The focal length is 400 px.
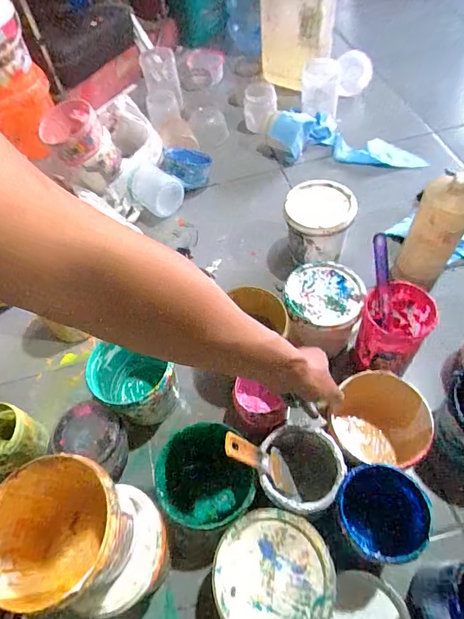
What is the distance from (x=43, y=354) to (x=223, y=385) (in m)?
0.359

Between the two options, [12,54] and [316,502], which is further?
[12,54]

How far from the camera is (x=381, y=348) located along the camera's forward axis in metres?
0.566

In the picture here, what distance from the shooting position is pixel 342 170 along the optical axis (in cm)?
94.8

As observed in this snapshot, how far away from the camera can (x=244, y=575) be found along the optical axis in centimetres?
43.2

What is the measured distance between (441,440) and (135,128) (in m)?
0.941

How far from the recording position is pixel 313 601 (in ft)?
1.350

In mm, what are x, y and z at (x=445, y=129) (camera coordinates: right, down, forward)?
(554, -466, 1034)

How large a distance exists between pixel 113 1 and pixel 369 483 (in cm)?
141.9

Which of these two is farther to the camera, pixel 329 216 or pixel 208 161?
pixel 208 161

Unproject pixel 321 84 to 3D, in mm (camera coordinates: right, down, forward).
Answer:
(228, -576, 1020)

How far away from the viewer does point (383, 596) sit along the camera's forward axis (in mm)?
504

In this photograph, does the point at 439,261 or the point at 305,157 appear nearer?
the point at 439,261

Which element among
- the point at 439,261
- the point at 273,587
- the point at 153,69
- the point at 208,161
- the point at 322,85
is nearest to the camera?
the point at 273,587

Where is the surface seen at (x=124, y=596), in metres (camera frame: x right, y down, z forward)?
(-0.115, 0.308, 0.427)

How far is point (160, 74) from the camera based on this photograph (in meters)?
1.198

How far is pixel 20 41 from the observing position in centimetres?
94.3

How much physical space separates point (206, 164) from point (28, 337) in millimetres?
534

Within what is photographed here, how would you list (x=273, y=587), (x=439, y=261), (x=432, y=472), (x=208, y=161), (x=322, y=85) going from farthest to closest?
(x=322, y=85) → (x=208, y=161) → (x=439, y=261) → (x=432, y=472) → (x=273, y=587)

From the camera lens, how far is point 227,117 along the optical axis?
3.519ft

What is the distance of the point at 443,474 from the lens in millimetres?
556

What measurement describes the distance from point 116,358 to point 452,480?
530mm

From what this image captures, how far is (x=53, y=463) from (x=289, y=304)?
0.380 metres
